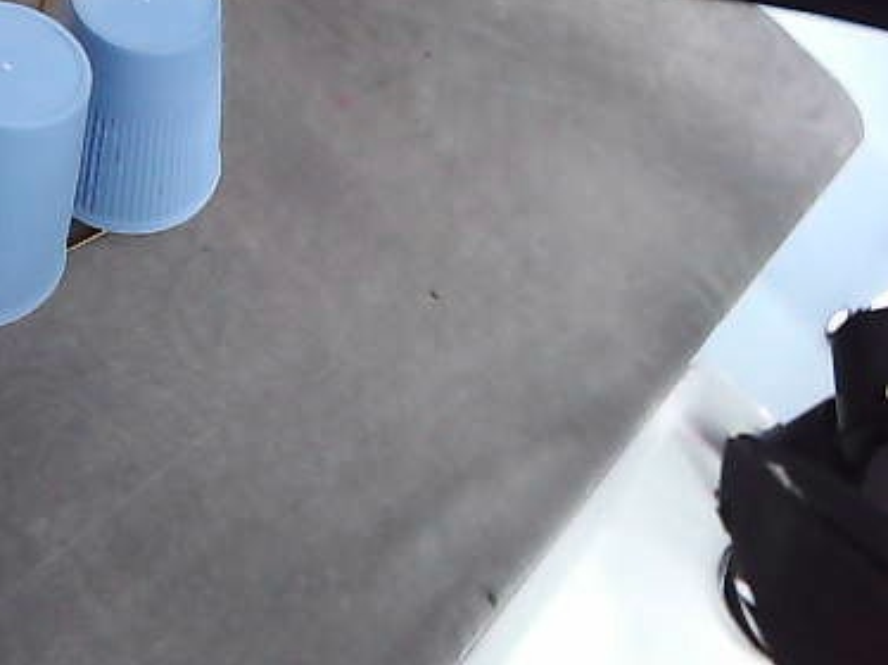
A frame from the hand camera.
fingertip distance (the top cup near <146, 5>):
12.3 in
